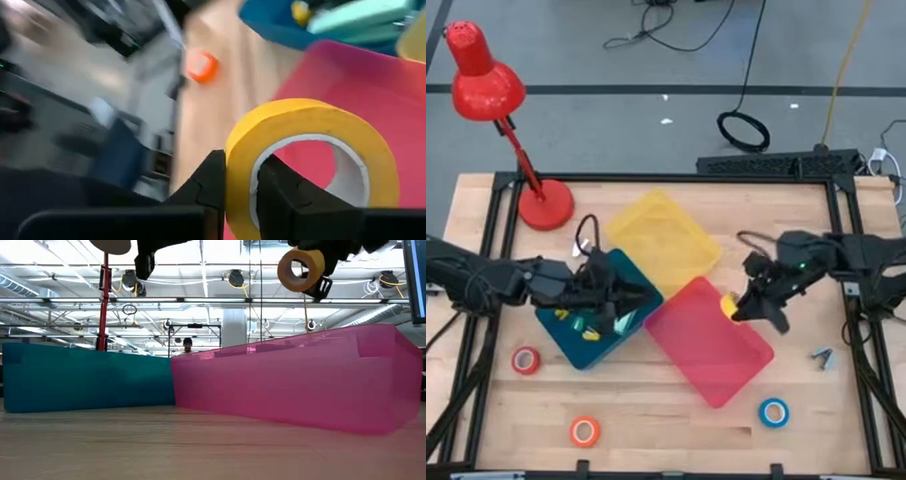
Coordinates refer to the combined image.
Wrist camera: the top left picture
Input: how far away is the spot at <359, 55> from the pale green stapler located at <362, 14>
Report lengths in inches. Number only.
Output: 2.4
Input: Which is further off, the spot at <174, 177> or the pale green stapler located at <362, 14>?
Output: spot at <174, 177>
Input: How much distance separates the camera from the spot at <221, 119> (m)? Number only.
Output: 0.429
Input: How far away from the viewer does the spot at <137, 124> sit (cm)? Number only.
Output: 131.8
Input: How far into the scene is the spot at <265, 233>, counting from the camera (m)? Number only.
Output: 0.081
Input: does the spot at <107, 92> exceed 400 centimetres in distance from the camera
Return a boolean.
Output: False
